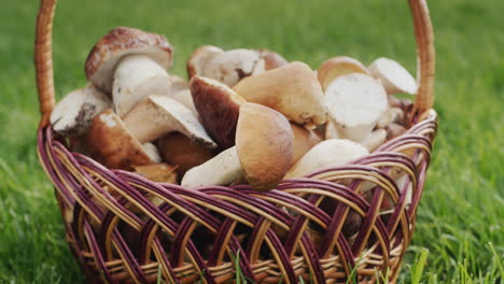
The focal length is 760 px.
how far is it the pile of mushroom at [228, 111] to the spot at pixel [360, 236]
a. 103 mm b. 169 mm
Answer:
b.
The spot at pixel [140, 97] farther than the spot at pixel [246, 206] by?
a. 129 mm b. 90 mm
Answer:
a.
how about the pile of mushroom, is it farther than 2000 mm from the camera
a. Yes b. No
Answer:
b.
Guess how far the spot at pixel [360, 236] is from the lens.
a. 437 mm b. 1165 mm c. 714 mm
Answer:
c.
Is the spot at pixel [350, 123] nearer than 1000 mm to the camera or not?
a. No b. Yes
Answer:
b.
